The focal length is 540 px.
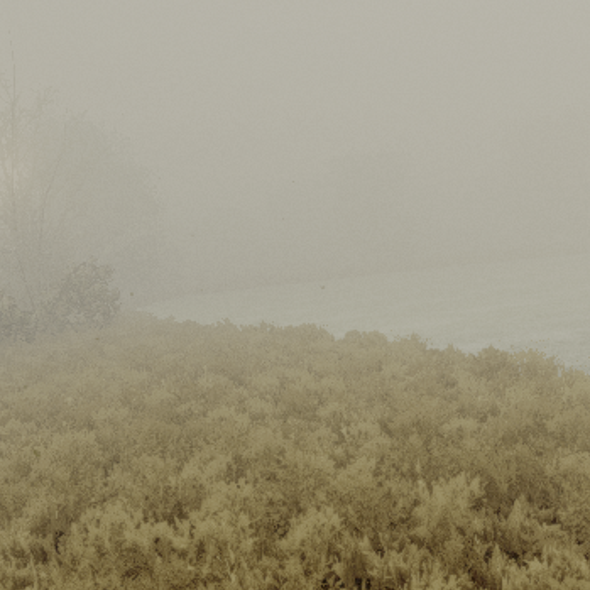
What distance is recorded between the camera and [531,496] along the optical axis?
5087 millimetres

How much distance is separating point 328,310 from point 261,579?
2712 cm

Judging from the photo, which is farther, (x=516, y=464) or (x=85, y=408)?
(x=85, y=408)

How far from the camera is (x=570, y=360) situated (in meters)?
11.2

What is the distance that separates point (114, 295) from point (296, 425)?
22.0 meters

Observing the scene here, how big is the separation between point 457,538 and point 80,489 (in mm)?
4243

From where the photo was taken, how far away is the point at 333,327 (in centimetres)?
2220

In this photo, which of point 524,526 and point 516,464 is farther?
point 516,464

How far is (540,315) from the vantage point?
1795cm

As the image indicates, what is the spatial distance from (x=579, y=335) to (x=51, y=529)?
503 inches

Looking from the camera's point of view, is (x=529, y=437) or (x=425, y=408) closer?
(x=529, y=437)

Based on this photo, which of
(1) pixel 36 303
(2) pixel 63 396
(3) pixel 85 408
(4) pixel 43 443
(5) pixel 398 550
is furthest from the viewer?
(1) pixel 36 303

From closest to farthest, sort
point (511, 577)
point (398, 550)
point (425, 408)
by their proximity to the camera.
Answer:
point (511, 577), point (398, 550), point (425, 408)

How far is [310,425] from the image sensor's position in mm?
8056

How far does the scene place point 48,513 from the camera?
19.2 ft

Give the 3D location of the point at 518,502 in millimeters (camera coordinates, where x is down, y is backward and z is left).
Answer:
(1865, -4656, -2002)

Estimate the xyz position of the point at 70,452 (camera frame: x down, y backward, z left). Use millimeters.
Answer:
(2239, -7770, 3154)
